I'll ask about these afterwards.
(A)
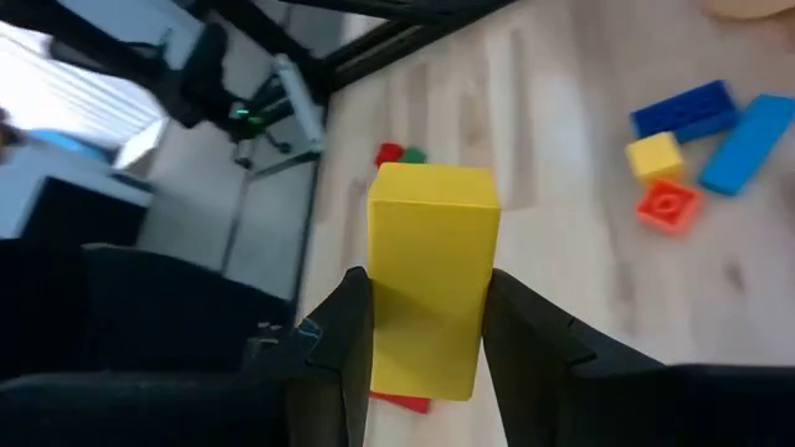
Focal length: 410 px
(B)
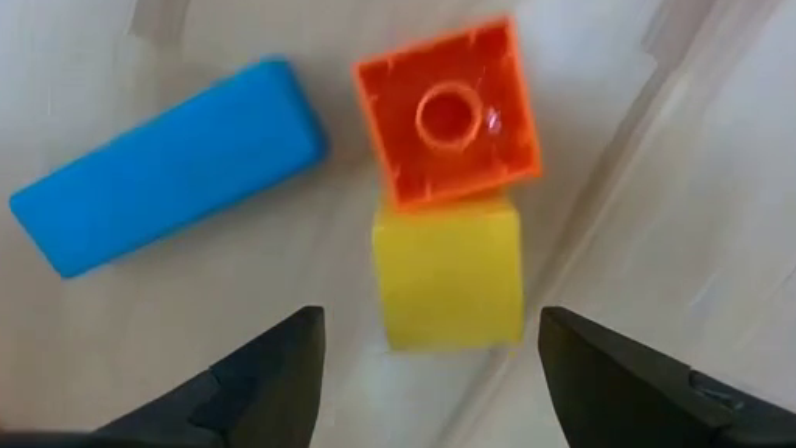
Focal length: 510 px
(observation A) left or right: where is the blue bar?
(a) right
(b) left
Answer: a
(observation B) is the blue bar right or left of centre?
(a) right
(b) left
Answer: b
